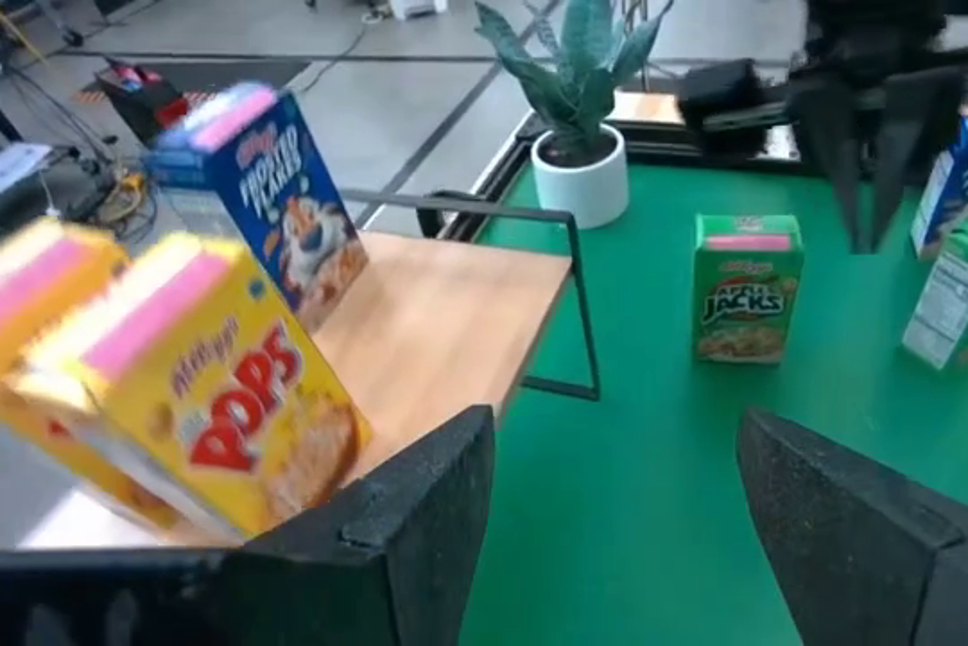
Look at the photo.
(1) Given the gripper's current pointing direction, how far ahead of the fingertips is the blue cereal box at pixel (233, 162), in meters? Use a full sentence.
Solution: Along the tool axis, the blue cereal box at pixel (233, 162) sits beyond the tool tip by 0.198 m.
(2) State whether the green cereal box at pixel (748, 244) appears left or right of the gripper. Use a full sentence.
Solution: To center on the green cereal box at pixel (748, 244), the arm must translate right.
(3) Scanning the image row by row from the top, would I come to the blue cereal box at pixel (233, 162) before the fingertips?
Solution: Yes.
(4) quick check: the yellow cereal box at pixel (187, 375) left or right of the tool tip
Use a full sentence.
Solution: Relative to my fingers, the yellow cereal box at pixel (187, 375) is on my left.
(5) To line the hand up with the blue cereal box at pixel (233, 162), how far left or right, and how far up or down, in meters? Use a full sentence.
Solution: The gripper is lined up with the blue cereal box at pixel (233, 162) once it moves 0.174 m to the left and 0.035 m up.
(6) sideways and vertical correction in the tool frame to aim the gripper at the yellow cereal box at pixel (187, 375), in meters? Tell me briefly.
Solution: Go 0.140 m to the left and 0.027 m down.
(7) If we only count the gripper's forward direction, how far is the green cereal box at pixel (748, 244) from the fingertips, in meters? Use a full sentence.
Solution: The forward offset of the green cereal box at pixel (748, 244) from the gripper's fingertips along the approach axis is 0.295 m.
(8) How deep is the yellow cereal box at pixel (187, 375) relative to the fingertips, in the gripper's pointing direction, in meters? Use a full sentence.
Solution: The approach-axis offset between the TCP and the yellow cereal box at pixel (187, 375) is 0.083 m.
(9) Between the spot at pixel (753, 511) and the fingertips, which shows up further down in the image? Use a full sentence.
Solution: In the image, the spot at pixel (753, 511) appears further down.
